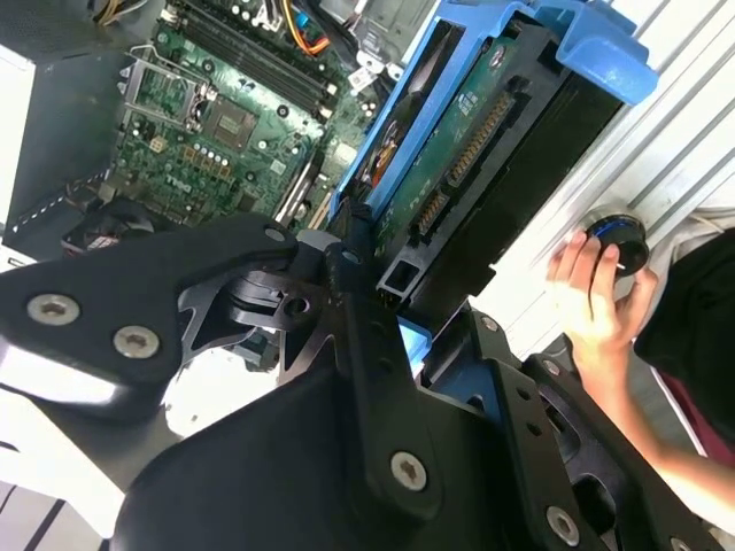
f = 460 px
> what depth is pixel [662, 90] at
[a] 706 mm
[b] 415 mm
b
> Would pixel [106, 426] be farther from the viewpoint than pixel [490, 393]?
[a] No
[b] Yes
a
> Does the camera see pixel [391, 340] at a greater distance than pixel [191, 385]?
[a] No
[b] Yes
a
